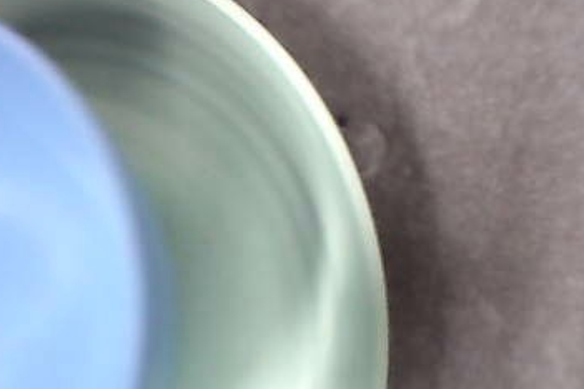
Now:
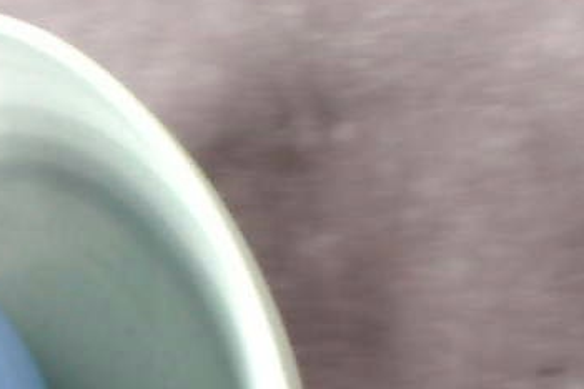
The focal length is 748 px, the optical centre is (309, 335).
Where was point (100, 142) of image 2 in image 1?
out of view
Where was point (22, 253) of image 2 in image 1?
out of view
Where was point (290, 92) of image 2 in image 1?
out of view
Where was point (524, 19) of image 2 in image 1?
out of view
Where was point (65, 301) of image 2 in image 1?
out of view
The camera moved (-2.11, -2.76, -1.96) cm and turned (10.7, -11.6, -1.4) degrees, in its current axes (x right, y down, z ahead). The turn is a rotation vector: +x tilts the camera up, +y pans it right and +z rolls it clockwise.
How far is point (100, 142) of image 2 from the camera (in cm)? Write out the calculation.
Same point in image 1: out of view, so can't triangulate
Depth by eye ≈ 13.8 cm
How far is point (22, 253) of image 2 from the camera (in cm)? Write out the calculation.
Same point in image 1: out of view, so can't triangulate
Depth by eye ≈ 15.4 cm
